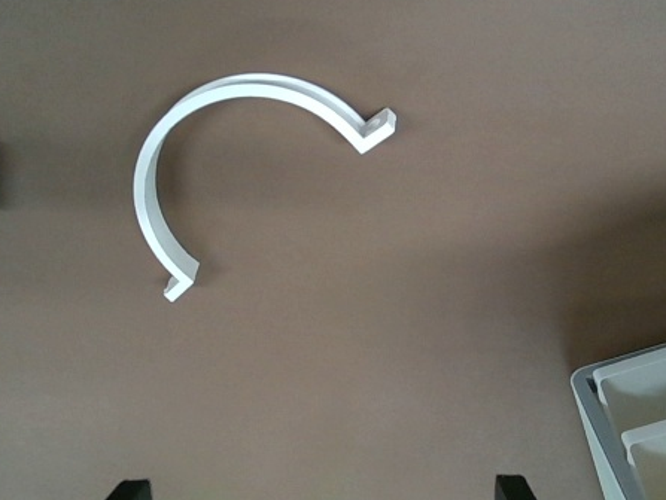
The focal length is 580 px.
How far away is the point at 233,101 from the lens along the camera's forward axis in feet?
1.155

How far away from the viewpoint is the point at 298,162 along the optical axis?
1.220 feet

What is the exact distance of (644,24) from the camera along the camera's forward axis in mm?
323

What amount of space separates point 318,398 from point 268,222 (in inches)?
6.69

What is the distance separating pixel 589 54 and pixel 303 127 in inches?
6.88

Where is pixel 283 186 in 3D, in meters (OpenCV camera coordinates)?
(-0.032, -0.041, 0.380)

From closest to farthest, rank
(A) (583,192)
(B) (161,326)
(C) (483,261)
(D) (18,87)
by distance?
(D) (18,87) < (A) (583,192) < (C) (483,261) < (B) (161,326)

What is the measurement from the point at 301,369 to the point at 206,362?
7.6 cm

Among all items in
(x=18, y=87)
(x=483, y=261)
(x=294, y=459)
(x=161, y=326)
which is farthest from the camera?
(x=294, y=459)

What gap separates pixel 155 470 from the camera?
53.1 centimetres

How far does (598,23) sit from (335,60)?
151 millimetres

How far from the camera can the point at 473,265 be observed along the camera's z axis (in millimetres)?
410

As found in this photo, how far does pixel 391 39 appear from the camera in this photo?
33.1 centimetres

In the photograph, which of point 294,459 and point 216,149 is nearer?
point 216,149

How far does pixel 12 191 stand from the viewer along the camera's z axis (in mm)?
385

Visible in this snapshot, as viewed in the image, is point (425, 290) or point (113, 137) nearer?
point (113, 137)

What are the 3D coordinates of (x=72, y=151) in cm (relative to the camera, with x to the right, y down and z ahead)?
(-16.2, -6.1, 36.9)

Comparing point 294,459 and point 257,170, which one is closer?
point 257,170

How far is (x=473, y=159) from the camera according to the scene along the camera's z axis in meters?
0.368

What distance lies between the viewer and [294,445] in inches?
20.17

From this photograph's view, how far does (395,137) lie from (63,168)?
0.694 feet

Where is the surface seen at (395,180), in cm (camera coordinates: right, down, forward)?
(4.1, -4.5, 37.7)

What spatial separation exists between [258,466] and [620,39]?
1.461ft
